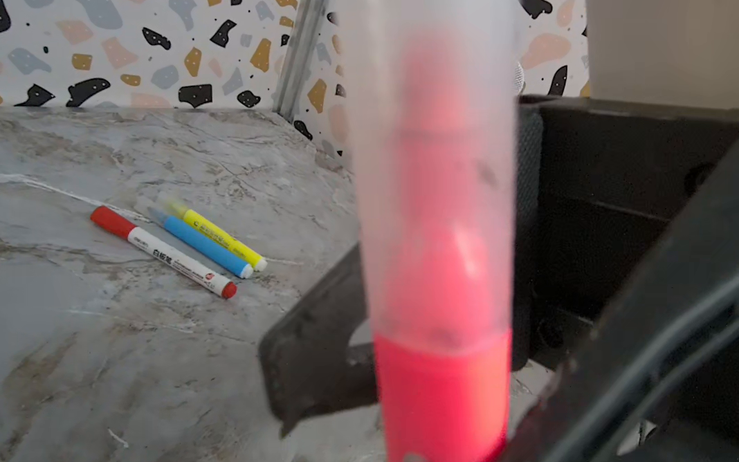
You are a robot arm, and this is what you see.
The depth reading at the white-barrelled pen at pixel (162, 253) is 18.9 inches.
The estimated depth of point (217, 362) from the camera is 16.4 inches.
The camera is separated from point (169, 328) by 16.9 inches.
